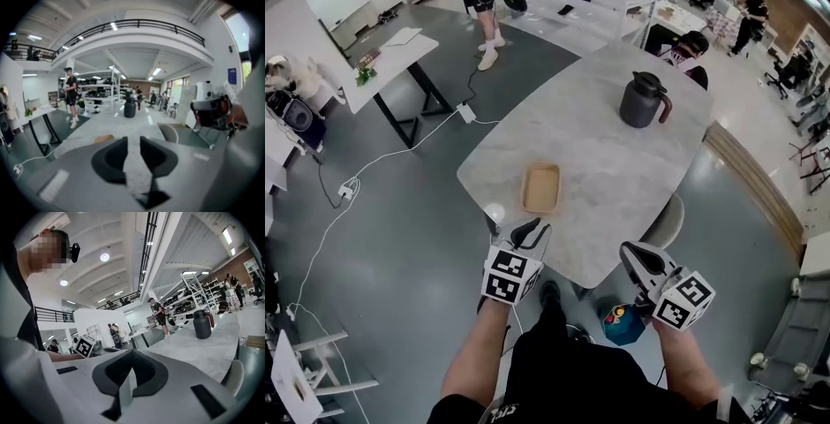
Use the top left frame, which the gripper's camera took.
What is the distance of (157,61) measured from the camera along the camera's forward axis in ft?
8.249

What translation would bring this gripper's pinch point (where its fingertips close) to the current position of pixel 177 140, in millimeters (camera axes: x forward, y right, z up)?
(198, 268, -157)

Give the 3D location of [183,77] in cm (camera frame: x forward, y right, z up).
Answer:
(324.5, 334.3, 192.1)

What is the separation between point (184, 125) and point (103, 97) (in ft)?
10.936

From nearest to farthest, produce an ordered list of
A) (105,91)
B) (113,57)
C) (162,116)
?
(105,91)
(113,57)
(162,116)

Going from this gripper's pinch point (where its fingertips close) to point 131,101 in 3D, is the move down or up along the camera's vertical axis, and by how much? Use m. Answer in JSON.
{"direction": "up", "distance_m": 0.109}

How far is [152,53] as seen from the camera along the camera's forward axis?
1925 mm

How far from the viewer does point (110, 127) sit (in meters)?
0.468

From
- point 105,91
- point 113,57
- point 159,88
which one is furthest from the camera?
point 159,88

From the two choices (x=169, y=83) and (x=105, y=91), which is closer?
(x=105, y=91)

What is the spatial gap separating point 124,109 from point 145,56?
2841mm

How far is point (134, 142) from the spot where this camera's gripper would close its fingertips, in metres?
0.287

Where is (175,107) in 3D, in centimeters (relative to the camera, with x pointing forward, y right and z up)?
(324.7, 250.1, -5.1)

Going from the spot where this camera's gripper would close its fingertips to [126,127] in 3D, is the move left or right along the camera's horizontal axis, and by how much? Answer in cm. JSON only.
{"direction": "left", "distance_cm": 6.2}

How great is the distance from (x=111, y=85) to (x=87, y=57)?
251.0 centimetres

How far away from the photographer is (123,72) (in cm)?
446.0

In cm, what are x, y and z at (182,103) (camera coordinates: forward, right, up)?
(243.4, 229.1, 11.3)

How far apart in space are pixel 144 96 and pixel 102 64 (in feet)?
14.853

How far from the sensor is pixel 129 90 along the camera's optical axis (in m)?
6.270

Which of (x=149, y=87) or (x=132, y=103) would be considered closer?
(x=132, y=103)

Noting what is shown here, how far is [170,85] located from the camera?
514.9 cm

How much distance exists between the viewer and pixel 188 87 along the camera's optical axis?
2.043 metres

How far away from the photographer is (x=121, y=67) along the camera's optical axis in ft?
11.878

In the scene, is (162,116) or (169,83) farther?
(169,83)

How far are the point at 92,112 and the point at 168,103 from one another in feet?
15.455

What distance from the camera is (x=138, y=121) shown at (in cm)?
60.9

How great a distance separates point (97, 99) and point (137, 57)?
252.3 centimetres
